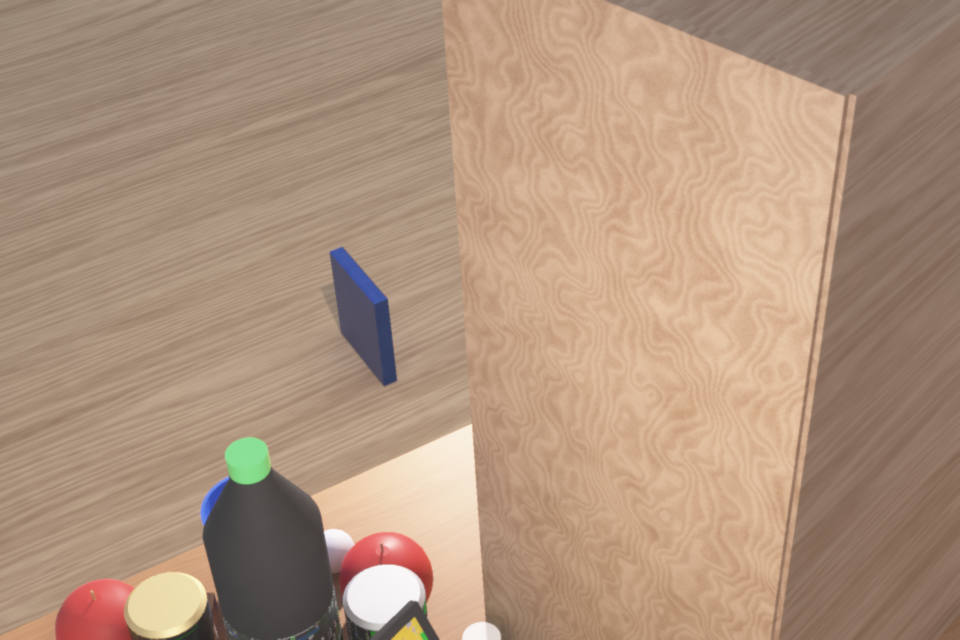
Distance to point (366, 525) exceeds distance to the bottle at (269, 554) by how much? Round it. -> 34cm
Estimate, in the real 3D scene, the distance from the bottle at (269, 554) to point (795, 377). Round it. -> 43cm
What depth would a depth sensor at the camera report for point (795, 377)? Round it. -> 78cm
Point (663, 531) from point (291, 446), distance? Round it. -> 191cm
Which is at a greater distance from the camera, point (168, 601) or point (663, 531)? -> Point (168, 601)
Which one's nearer, point (291, 446) or point (633, 515)? -> Point (633, 515)
